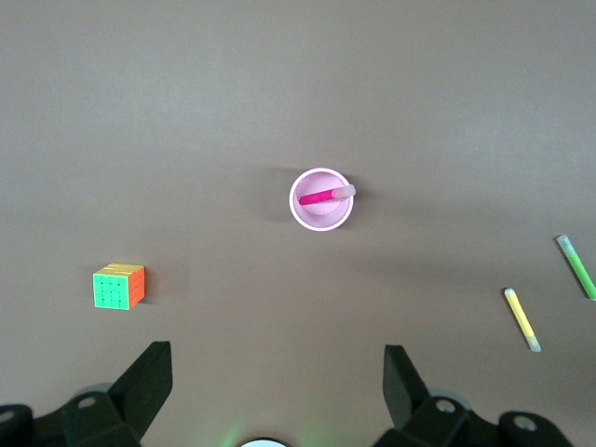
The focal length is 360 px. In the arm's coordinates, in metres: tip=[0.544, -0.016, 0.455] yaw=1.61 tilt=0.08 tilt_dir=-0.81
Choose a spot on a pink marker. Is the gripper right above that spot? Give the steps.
Pink marker: pixel (346, 191)
Spot straight below the gripper: (311, 225)
Gap right in the picture: about 0.055 m
Gap up in the picture: about 0.063 m
Picture right, in the arm's axes = (cos(yaw), sin(yaw)) = (cos(1.61), sin(1.61)) = (-0.039, 0.999)
Picture up, in the arm's axes = (-sin(yaw), cos(yaw)) = (-0.999, -0.039)
Move = gap right * picture right + gap up * picture up = 0.055 * (-0.039, 0.999) + 0.063 * (-0.999, -0.039) = (-0.065, 0.052) m
New position = tip + move = (0.544, -0.016) + (-0.065, 0.052) = (0.479, 0.036) m
Length of the move = sqrt((-0.065)^2 + 0.052^2) = 0.083 m
Lined up (within 0.02 m)? 0.083 >= 0.02, so no
